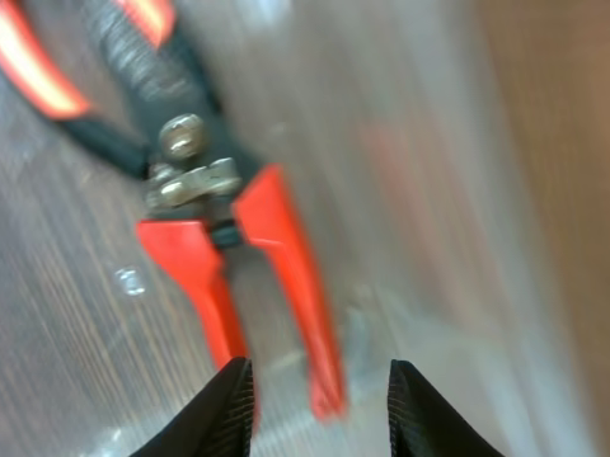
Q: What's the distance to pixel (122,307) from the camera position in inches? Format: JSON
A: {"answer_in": 6.4}
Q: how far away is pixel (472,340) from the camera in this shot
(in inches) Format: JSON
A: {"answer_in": 7.4}
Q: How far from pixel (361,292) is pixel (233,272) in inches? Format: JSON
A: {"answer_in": 2.1}
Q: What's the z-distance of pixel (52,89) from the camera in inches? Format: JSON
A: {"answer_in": 5.4}
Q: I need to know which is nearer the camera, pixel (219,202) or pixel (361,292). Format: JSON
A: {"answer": "pixel (219,202)"}
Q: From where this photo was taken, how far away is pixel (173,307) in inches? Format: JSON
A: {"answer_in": 6.5}
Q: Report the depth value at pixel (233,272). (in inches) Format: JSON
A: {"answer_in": 6.5}
